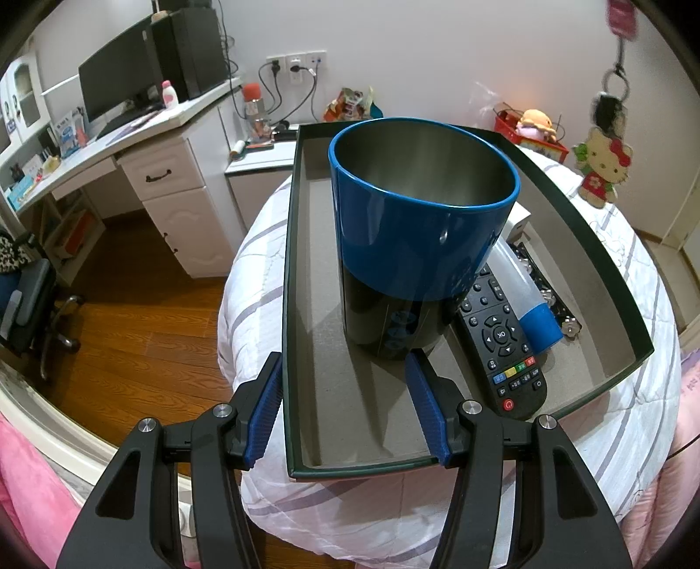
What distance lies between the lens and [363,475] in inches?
3.16

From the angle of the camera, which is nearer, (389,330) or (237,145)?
(389,330)

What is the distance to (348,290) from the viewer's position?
114 millimetres

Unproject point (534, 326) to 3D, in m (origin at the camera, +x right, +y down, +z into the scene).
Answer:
(0.121, 0.024, 0.137)

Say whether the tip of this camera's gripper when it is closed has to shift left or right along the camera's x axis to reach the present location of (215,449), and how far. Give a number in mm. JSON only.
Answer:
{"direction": "left", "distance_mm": 33}

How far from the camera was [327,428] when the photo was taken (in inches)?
5.10

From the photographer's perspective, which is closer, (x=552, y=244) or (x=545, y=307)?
(x=545, y=307)

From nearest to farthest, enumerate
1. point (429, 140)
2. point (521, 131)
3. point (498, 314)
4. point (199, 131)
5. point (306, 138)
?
point (429, 140), point (498, 314), point (306, 138), point (199, 131), point (521, 131)

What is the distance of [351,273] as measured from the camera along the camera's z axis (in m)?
0.10

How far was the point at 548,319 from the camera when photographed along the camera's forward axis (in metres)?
0.13

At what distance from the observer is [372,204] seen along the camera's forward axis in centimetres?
6.8

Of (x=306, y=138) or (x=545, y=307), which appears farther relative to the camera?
(x=306, y=138)

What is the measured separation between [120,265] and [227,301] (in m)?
1.56

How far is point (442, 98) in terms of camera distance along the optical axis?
88.4cm

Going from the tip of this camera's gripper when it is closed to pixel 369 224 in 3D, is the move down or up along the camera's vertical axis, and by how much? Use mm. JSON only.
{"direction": "up", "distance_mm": 53}

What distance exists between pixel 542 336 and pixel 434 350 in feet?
0.24

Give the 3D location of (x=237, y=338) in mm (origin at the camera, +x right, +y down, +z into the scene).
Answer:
(-71, 35, 171)

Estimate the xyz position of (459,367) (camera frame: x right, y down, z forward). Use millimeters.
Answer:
(70, 48, 145)

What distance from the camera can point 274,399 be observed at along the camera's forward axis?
0.09 meters

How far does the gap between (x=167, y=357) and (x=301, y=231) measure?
3.212 feet

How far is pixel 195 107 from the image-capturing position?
575 mm

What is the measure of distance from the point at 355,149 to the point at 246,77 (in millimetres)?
1181

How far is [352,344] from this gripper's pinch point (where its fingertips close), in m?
0.03

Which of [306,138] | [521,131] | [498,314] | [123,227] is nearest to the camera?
[498,314]

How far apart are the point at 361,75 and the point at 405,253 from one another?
1.14 meters

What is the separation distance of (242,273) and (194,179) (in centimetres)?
69.6

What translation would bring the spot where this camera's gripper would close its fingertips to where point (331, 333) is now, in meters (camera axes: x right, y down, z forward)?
(-0.007, -0.007, 0.032)
